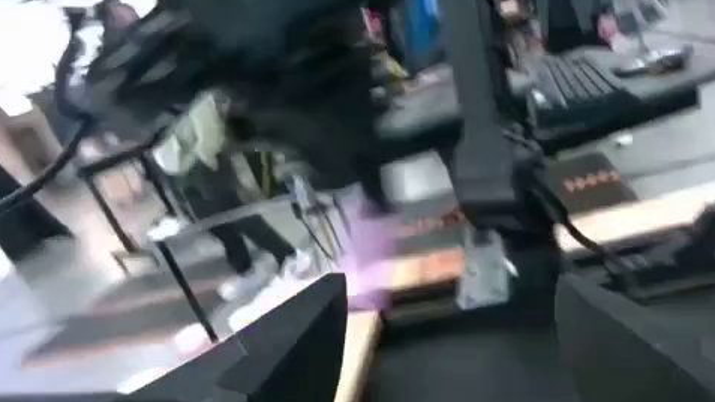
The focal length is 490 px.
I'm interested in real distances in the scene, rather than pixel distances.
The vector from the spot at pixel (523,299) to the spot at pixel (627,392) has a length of 410 mm.
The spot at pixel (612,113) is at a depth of 727 mm.
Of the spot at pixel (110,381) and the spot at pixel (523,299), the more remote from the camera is the spot at pixel (110,381).
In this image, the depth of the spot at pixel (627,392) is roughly 73 mm.
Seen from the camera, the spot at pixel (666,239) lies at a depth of 446 mm.
